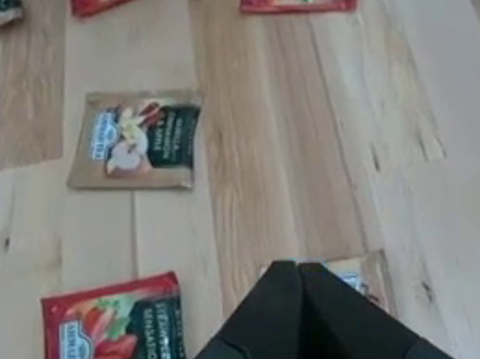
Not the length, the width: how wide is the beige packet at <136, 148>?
0.070 meters wide.
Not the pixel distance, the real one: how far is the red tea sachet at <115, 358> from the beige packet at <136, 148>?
About 0.120 meters.
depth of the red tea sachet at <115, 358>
0.301 meters, roughly.
